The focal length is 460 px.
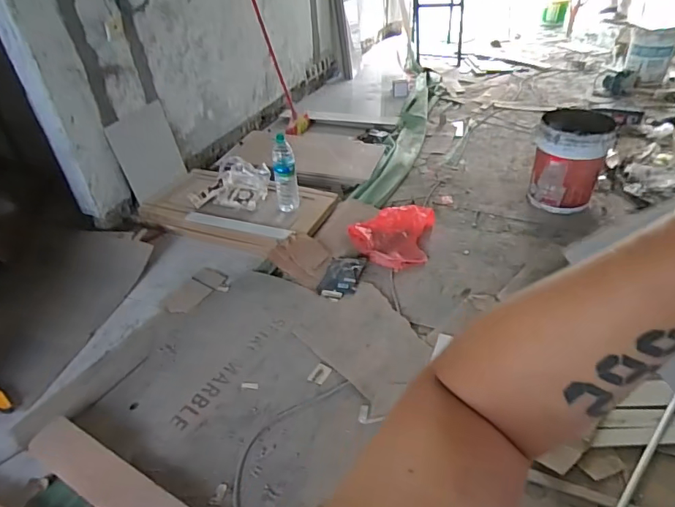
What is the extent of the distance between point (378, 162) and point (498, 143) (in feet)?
2.643

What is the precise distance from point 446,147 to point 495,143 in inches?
12.54

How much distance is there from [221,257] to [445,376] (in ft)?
5.343

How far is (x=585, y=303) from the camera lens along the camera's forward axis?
228 mm

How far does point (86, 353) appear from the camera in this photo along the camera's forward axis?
4.722 feet

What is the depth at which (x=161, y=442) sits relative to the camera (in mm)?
1181

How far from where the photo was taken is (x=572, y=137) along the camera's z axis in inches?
72.18

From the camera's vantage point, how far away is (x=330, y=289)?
5.450 feet

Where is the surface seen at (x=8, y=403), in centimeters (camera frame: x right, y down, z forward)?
(-94.7, 43.4, 130.7)

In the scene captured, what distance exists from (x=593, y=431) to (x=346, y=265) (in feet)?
3.083

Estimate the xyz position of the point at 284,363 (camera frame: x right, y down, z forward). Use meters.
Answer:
(-0.162, 0.343, 1.398)

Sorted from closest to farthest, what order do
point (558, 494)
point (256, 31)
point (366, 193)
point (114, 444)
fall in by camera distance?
point (558, 494)
point (114, 444)
point (366, 193)
point (256, 31)

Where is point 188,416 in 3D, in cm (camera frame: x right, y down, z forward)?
(-41.4, 45.5, 125.3)

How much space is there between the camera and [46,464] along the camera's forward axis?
1130 millimetres

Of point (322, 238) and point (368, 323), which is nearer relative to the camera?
point (368, 323)

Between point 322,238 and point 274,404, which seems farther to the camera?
point 322,238

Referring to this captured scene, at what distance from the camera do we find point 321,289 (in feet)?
5.453

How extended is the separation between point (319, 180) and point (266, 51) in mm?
981

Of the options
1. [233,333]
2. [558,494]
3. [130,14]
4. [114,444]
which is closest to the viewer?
[558,494]

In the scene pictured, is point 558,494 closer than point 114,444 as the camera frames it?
Yes

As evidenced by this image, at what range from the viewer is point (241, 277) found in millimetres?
1765

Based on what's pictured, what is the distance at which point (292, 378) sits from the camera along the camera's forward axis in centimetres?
134.4

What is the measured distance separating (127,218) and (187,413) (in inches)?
39.78
